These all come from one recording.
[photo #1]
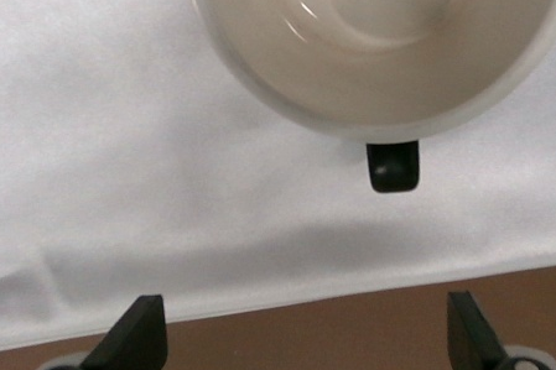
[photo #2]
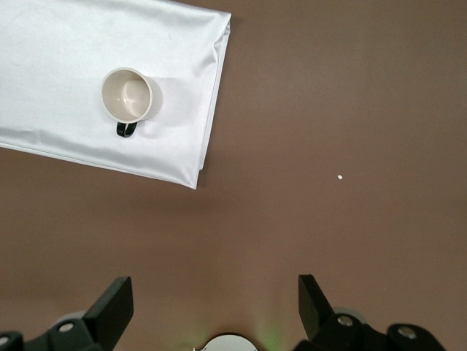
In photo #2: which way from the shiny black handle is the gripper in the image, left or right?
Right
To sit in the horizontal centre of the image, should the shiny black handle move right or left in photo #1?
Left
